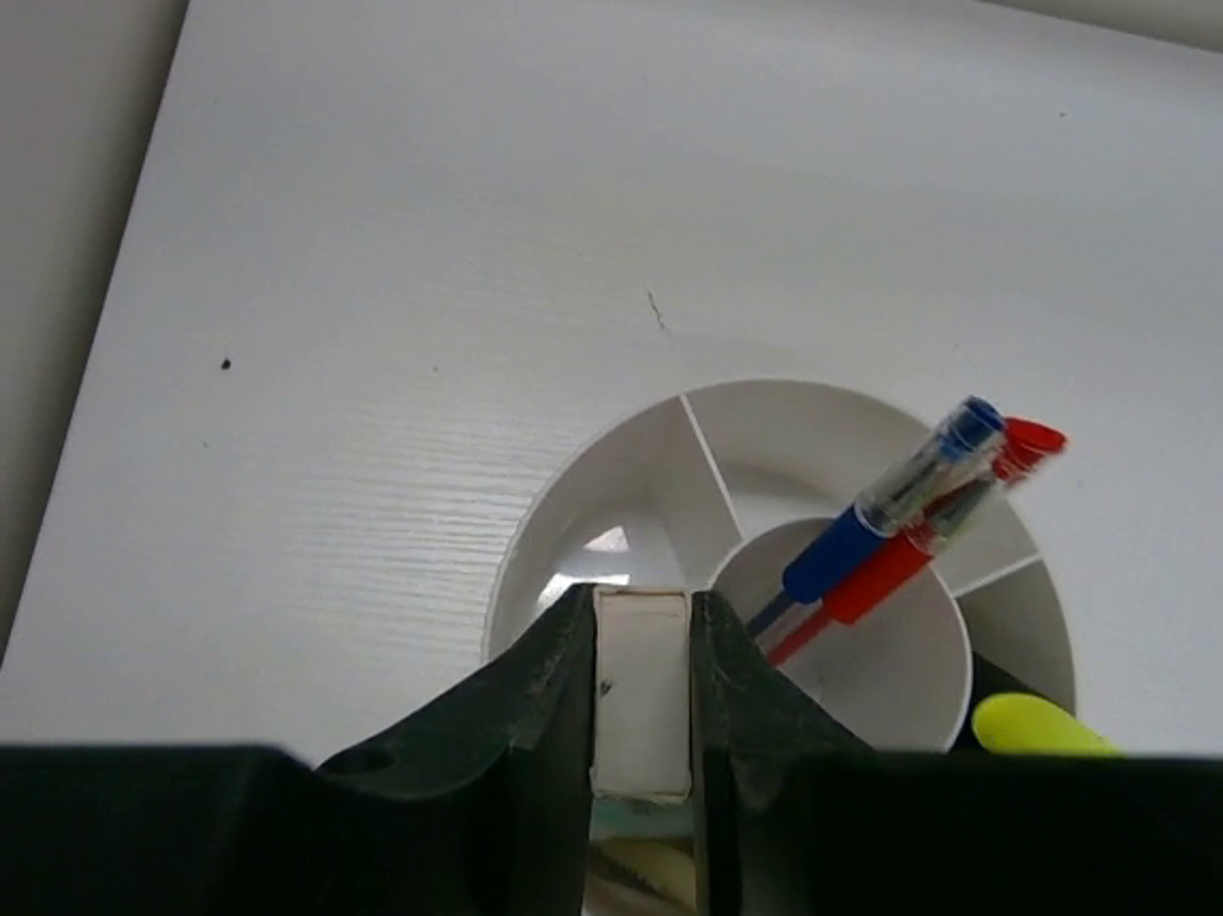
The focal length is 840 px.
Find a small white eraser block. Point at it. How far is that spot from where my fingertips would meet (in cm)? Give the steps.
Where the fingertips would meet: pixel (643, 606), depth ≈ 14.9 cm
Small white eraser block: pixel (643, 624), depth ≈ 12.8 cm
Forward = object depth - fingertip depth = 12.8 - 14.9 = -2.1 cm
Right of the fingertips ≈ 0.1 cm
Down from the fingertips ≈ 0.1 cm
Total distance = sqrt(forward^2 + right^2 + down^2) = sqrt((-2.1)^2 + 0.1^2 + 0.1^2) = 2.1 cm
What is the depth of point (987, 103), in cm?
37.7
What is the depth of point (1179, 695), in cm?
31.6
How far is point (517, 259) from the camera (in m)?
0.318
